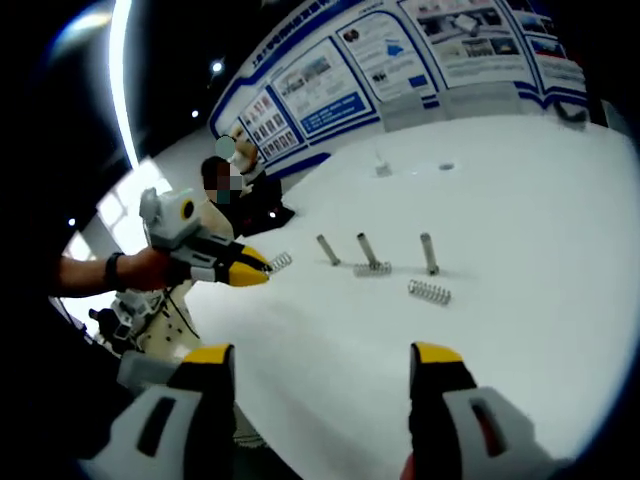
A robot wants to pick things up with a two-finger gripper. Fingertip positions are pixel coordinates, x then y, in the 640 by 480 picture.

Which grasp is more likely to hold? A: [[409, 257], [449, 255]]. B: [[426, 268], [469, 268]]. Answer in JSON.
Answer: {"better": "A", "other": "slips"}

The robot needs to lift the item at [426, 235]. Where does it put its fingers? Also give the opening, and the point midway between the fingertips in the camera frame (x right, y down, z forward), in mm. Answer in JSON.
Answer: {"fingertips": [[424, 269], [432, 243]], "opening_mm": 43, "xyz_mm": [122, 9, 221]}

